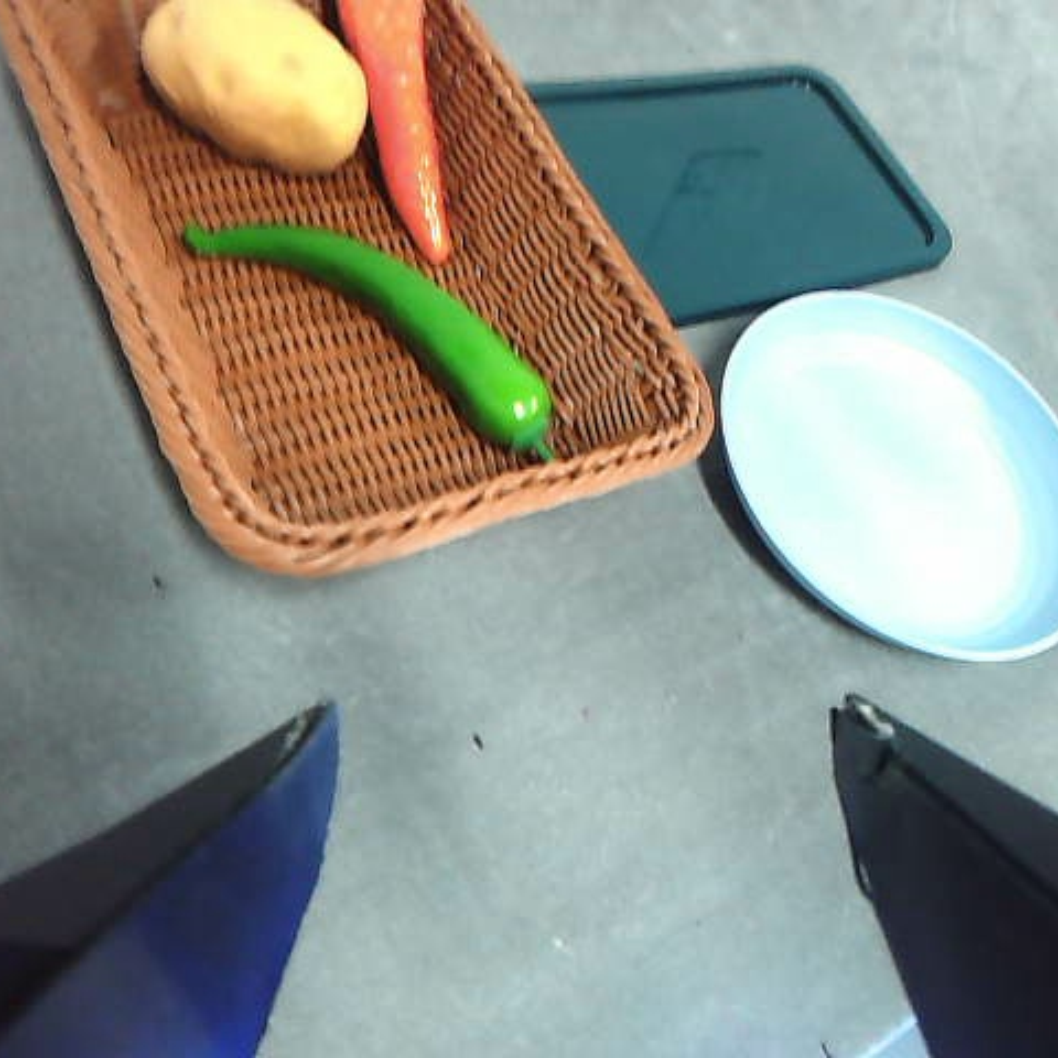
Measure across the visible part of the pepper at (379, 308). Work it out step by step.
True size ~ 14.3 cm
Endpoints: (250, 225), (550, 419)
Size in pixels = sqrt((550 - 250)**2 + (419 - 225)**2) = 357 px
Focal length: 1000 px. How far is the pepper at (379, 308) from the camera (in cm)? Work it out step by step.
Depth = focal length * true size / size in pixels = 1000 * 14.3 / 357 = 40.1 cm
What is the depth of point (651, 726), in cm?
37.7
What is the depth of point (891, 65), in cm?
67.2
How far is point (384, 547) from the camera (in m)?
0.308
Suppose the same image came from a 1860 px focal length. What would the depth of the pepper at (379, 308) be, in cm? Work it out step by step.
Depth = focal length * true size / size in pixels = 1860 * 14.3 / 357 = 74.5 cm
